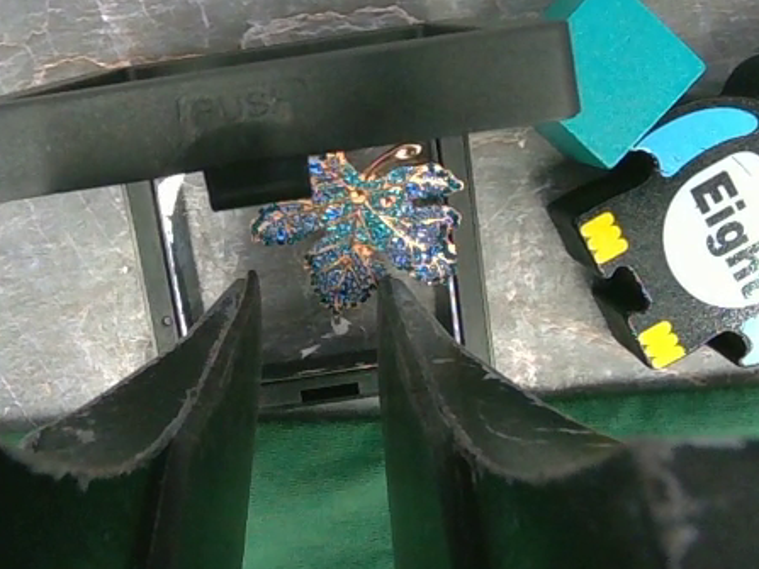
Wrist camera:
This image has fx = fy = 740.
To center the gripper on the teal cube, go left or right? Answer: right
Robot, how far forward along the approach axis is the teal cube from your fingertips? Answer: roughly 2.0cm
